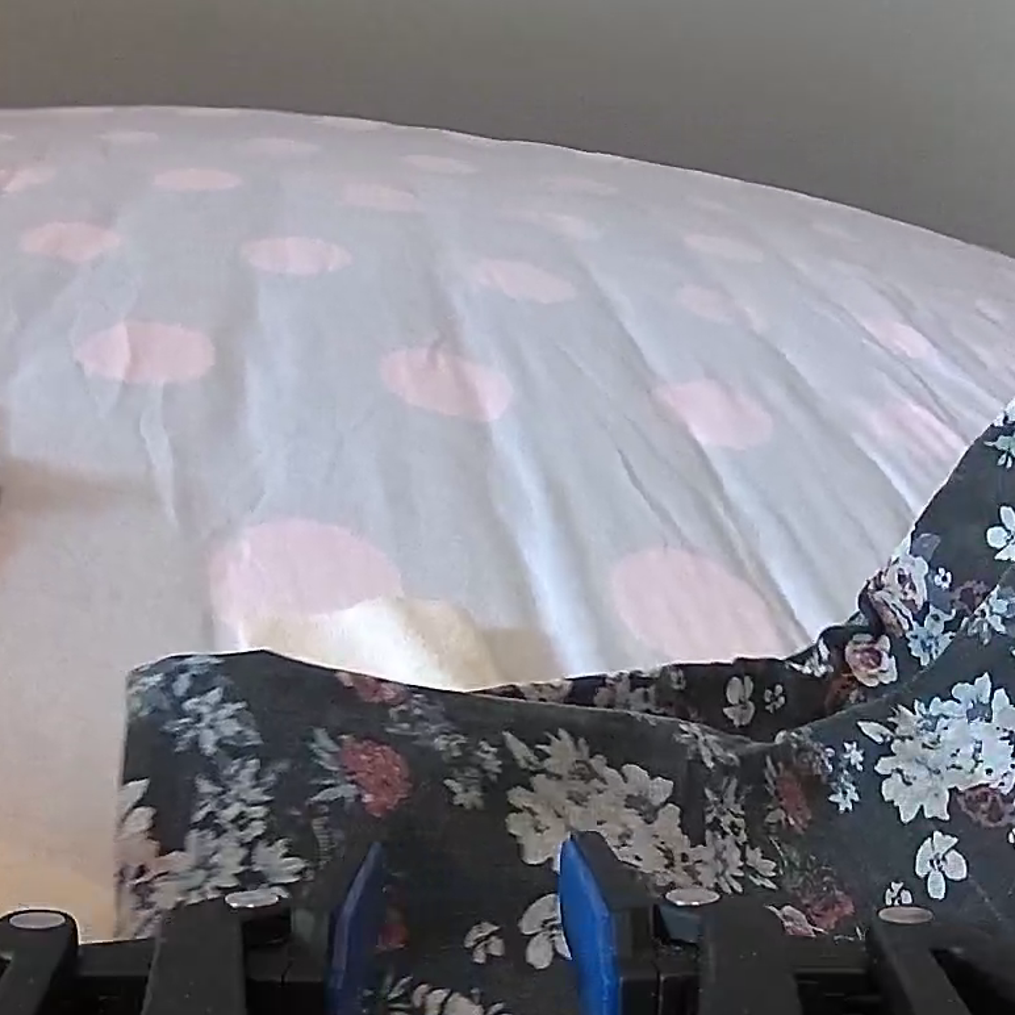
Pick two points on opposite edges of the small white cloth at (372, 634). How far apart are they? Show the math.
Physical size ~ 7.2 cm
Opposite edges: (267, 618), (492, 653)
Size in pixels = sqrt((492 - 267)**2 + (653 - 618)**2) = 228 px
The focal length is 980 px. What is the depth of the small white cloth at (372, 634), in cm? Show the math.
Distance from the camera = focal length * physical size / size in pixels = 980 * 7.2 / 228 = 30.9 cm
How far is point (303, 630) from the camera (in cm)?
30.4
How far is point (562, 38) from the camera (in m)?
1.52
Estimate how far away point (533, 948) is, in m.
0.21
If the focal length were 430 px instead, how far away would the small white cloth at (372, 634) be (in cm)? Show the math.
Distance from the camera = focal length * physical size / size in pixels = 430 * 7.2 / 228 = 13.6 cm
